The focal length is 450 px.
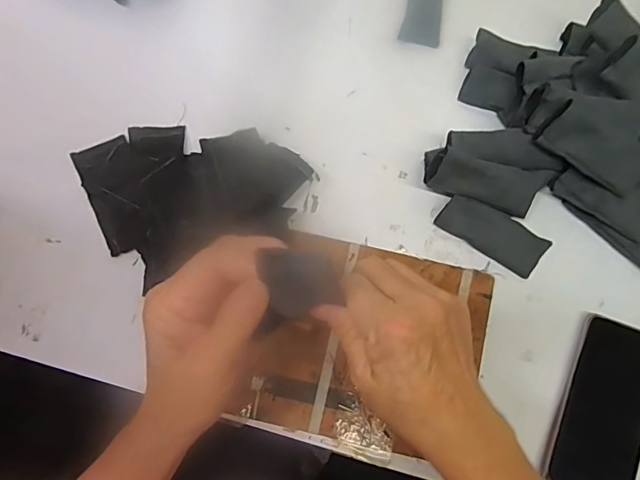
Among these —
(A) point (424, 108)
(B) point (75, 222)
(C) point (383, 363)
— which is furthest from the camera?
(A) point (424, 108)

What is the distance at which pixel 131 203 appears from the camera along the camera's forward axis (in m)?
0.440

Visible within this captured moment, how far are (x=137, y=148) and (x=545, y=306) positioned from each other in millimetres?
426

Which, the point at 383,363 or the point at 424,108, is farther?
the point at 424,108

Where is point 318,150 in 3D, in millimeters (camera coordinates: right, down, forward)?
(-2, -87, 469)

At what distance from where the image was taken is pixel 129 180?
448mm

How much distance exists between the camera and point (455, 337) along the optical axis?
23.4 centimetres

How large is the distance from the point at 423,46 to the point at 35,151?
412 millimetres

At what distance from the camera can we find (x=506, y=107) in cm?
46.9

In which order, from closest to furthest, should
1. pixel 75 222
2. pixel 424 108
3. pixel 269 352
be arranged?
pixel 269 352, pixel 75 222, pixel 424 108

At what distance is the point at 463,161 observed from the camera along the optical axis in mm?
410

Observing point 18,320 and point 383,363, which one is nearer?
point 383,363

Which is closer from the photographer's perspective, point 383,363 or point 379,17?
point 383,363

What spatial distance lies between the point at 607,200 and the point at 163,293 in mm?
408

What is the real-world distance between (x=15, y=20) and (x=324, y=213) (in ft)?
1.278

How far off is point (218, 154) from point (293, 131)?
0.083m

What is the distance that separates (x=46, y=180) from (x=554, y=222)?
495 millimetres

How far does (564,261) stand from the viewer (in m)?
0.438

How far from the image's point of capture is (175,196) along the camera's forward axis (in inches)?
16.83

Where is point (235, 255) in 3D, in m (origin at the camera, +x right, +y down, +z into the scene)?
(-0.042, 0.009, 0.227)

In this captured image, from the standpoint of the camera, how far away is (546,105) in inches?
16.05

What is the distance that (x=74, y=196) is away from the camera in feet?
1.464

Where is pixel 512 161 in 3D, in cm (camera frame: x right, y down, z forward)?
(17.4, -6.8, 42.3)
